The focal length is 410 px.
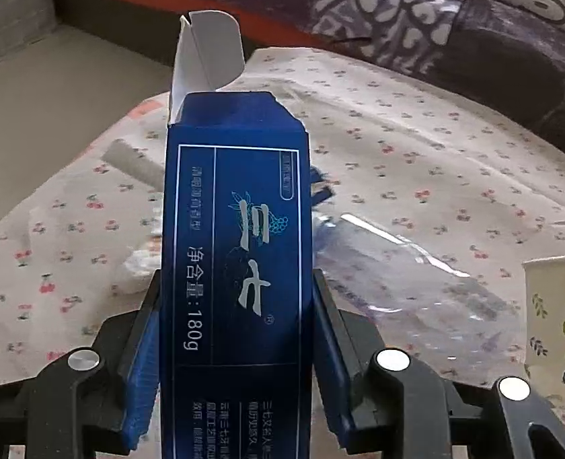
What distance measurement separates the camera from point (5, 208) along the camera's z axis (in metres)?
0.65

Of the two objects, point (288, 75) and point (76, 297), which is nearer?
point (76, 297)

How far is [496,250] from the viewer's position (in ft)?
1.16

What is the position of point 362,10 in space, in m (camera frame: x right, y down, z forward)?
(0.129, -0.327, 0.561)

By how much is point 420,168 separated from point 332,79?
0.569ft

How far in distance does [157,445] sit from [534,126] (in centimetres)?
58.3

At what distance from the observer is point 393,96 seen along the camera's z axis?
0.48 m

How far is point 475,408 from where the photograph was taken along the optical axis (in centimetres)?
7.5

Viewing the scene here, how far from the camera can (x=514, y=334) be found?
0.980 feet

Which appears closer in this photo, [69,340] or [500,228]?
[69,340]

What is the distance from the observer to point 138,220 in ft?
1.10

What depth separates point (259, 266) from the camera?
0.351 ft

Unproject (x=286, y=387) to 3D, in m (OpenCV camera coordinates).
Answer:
(0.002, 0.042, 0.104)

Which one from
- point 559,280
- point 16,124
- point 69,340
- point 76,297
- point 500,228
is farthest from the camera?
point 16,124

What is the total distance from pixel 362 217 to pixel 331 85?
0.20 metres

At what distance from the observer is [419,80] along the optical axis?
570 mm

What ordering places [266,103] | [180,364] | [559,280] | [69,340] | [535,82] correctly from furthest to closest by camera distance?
[535,82] > [69,340] > [559,280] > [266,103] > [180,364]

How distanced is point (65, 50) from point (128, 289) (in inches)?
41.09

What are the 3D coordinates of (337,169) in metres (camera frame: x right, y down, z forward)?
(0.054, -0.057, 0.395)

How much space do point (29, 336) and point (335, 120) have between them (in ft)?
1.17

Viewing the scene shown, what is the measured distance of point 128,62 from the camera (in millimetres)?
976

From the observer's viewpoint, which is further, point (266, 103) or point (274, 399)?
point (266, 103)
